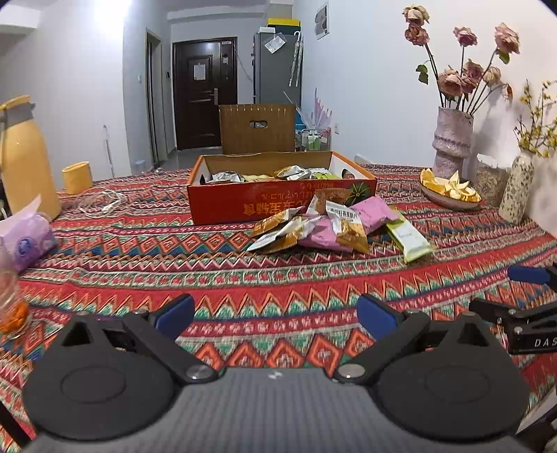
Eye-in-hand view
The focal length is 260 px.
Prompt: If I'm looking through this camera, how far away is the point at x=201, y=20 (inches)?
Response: 132.4 inches.

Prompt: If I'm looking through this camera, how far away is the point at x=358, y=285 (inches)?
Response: 11.7 inches.

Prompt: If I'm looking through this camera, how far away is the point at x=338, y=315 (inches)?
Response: 10.1 inches.

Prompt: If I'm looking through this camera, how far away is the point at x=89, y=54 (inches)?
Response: 68.1 inches.

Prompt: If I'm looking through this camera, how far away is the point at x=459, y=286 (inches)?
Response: 11.1 inches.

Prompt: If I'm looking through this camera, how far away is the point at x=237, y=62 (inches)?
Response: 154.6 inches.

